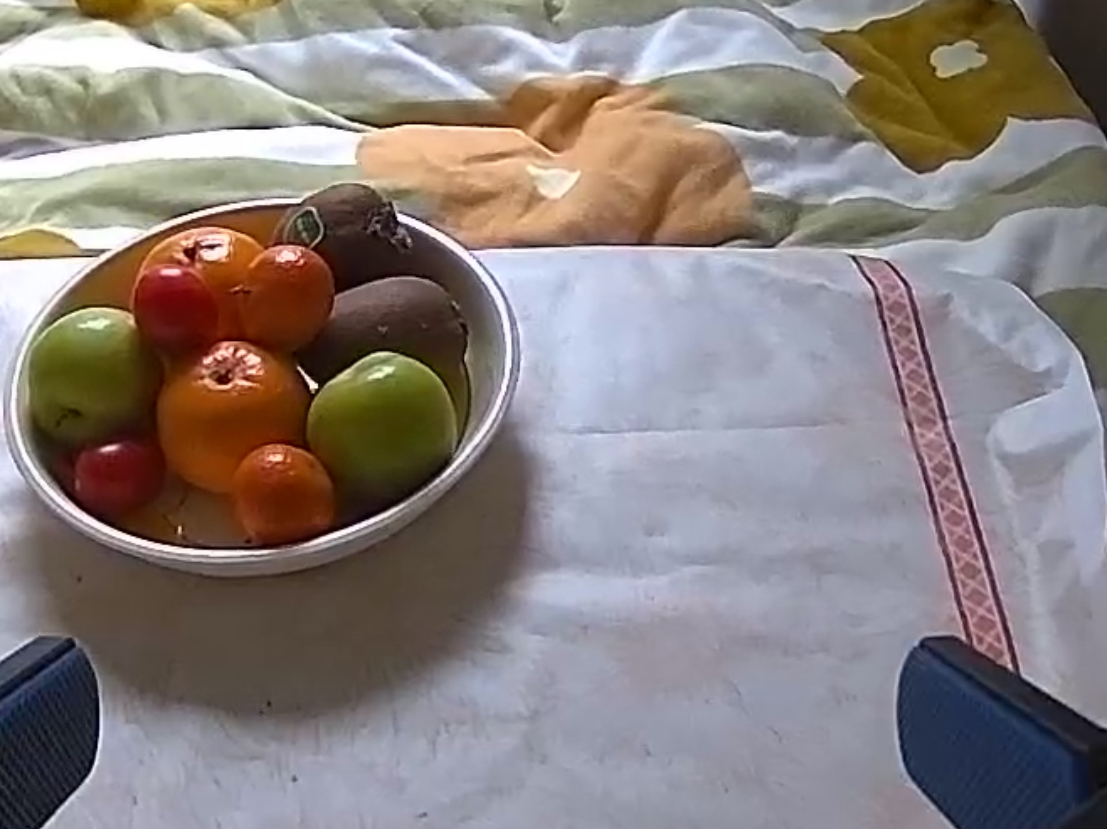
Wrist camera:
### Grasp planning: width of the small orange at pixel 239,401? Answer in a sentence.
Width-wise, the small orange at pixel 239,401 comes in at 4.0 centimeters.

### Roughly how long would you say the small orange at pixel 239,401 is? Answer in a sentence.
Lengthwise, the small orange at pixel 239,401 comes in at around 5.7 centimeters.

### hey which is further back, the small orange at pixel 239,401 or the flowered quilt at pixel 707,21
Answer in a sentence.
Of the small orange at pixel 239,401 and the flowered quilt at pixel 707,21, the one farther from the camera is the flowered quilt.

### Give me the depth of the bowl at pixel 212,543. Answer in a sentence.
The z-distance from the camera to the bowl at pixel 212,543 is 44.3 centimeters.

